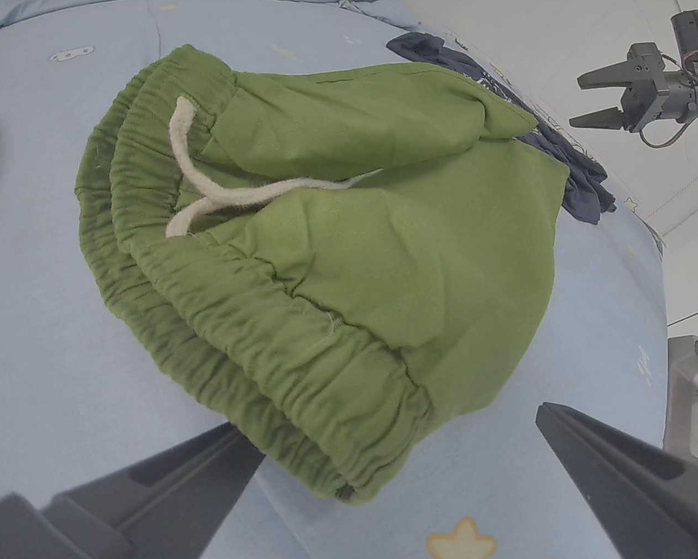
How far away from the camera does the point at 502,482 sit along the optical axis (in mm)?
110

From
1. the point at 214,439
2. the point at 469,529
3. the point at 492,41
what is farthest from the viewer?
the point at 492,41

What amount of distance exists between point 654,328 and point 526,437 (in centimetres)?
36.6

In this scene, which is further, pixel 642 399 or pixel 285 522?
pixel 642 399

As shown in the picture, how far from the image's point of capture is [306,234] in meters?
0.108

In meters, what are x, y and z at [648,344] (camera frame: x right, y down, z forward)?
(0.370, 0.088, 0.230)

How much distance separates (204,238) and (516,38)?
114.5cm

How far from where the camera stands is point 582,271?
24.6 cm

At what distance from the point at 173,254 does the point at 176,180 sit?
0.033 meters

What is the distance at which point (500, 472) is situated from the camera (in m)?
0.113

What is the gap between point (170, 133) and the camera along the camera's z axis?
0.291 feet

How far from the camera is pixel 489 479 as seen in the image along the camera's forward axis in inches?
4.32

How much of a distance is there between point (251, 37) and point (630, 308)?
595 mm

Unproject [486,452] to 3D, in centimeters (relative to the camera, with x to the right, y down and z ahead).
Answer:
(6.5, 8.7, 11.7)

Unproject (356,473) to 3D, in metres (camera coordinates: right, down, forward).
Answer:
(0.000, 0.053, 0.069)

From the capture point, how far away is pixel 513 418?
131 millimetres

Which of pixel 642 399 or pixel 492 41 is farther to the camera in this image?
pixel 492 41

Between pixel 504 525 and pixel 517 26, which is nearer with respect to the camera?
pixel 504 525

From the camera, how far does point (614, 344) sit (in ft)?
0.658

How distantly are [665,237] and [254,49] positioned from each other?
104.7cm

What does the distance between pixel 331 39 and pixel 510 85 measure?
73.2cm

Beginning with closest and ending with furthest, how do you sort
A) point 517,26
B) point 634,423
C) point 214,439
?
point 214,439
point 634,423
point 517,26

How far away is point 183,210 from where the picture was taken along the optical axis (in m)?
0.102
